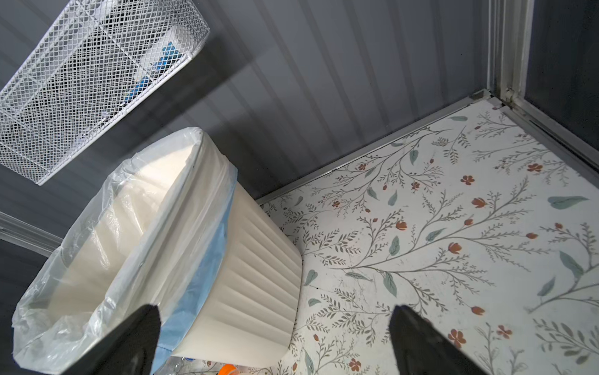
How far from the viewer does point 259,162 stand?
22.10 inches

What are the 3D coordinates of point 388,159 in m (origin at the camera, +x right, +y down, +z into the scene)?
(0.172, -0.052, 0.488)

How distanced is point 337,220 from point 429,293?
0.178m

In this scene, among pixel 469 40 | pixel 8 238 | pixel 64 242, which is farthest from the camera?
pixel 8 238

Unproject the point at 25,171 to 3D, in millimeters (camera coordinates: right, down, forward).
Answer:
(-456, -25, 350)

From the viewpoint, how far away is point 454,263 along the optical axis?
1.133ft

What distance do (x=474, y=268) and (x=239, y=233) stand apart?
0.990 ft

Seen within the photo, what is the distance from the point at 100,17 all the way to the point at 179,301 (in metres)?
0.300

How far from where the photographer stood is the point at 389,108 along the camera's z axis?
0.503 meters

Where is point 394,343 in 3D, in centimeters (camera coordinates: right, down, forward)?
(3.6, 5.7, 9.9)

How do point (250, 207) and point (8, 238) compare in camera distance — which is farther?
point (8, 238)

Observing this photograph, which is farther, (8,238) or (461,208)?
(8,238)

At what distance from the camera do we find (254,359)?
1.068 ft

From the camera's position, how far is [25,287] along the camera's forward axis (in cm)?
60.5

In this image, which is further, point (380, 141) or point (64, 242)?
point (380, 141)

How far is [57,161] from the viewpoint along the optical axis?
1.132 feet

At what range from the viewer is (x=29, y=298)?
25.3 cm

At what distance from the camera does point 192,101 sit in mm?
437

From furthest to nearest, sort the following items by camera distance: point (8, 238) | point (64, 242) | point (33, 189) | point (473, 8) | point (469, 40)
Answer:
1. point (8, 238)
2. point (33, 189)
3. point (469, 40)
4. point (473, 8)
5. point (64, 242)

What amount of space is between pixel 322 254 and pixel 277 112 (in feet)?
0.891

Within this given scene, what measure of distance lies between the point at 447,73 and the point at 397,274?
13.95 inches

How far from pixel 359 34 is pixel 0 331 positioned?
104.7cm

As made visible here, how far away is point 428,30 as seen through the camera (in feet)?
1.334
